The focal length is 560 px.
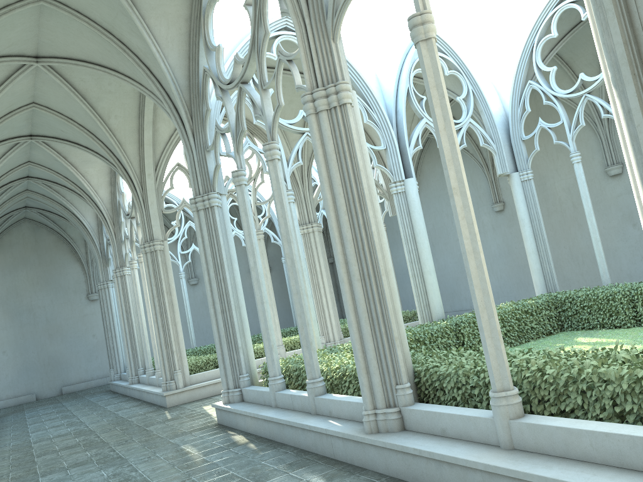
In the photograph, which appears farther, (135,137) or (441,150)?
(135,137)

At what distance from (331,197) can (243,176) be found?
3.13 meters

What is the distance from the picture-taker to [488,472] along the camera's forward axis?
426cm

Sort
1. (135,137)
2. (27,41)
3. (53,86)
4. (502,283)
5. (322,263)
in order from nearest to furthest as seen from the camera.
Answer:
(27,41)
(53,86)
(135,137)
(322,263)
(502,283)

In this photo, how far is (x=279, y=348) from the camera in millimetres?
15286

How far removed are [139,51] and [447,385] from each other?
7.91 m

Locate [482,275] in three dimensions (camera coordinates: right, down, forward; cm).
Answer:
(132, 28, 457)

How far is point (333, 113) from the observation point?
6046 mm

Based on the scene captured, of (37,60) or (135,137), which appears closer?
(37,60)

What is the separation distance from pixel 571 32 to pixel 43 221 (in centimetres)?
2141

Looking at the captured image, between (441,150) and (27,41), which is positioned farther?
(27,41)

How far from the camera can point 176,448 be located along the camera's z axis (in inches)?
338

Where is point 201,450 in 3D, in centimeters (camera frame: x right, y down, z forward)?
(-175, 305, 811)

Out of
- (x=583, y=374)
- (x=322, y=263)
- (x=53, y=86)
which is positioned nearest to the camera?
(x=583, y=374)

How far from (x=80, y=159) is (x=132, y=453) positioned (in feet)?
35.3

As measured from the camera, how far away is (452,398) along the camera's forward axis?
18.7ft

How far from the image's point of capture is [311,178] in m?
16.9

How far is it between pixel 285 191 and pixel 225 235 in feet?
9.03

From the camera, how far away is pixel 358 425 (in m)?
6.22

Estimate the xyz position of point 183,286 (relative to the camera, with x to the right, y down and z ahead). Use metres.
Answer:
(-5.69, 1.87, 22.89)

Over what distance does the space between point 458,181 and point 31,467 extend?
28.4ft

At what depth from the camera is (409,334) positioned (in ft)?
34.5

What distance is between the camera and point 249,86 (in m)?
8.37
